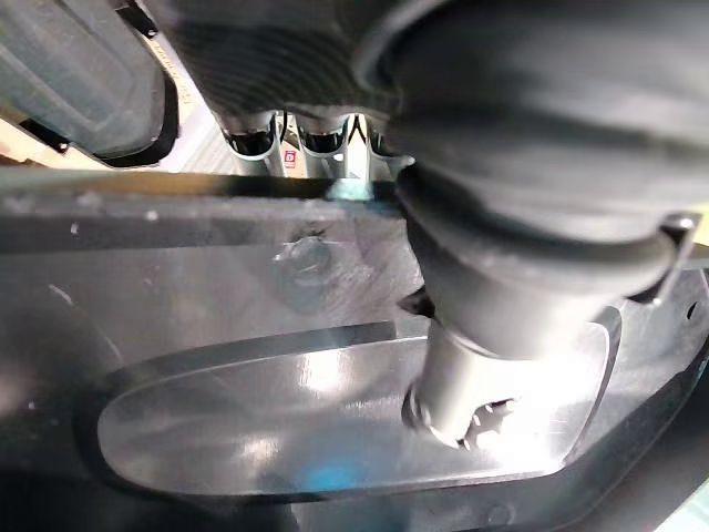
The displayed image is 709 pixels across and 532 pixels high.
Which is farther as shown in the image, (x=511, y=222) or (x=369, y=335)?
(x=369, y=335)

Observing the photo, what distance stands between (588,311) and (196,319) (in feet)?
0.329

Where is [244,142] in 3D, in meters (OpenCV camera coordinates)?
(-0.039, -0.043, 0.108)

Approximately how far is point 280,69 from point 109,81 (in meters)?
0.386

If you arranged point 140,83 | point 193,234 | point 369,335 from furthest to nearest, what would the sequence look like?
point 140,83 → point 369,335 → point 193,234

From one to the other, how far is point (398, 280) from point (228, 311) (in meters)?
0.055

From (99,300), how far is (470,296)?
0.102m

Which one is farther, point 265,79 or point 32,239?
point 32,239

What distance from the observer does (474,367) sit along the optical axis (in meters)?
0.091

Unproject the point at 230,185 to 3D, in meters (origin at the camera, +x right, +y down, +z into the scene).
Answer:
(-0.037, -0.026, 0.094)

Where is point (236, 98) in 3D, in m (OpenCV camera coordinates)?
(-0.028, -0.039, 0.072)

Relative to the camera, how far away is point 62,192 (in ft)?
0.283

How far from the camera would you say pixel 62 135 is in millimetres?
336

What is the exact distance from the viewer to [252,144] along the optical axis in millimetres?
107

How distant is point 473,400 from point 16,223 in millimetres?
135

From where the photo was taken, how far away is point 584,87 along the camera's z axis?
3.8 cm

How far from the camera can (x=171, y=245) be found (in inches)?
3.76

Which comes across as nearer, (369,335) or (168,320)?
(168,320)

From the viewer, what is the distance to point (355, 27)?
0.046 meters

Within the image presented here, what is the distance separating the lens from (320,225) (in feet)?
0.324

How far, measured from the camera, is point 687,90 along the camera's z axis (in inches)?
1.37

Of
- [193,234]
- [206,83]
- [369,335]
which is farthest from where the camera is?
[369,335]

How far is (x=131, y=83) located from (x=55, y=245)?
0.359 meters
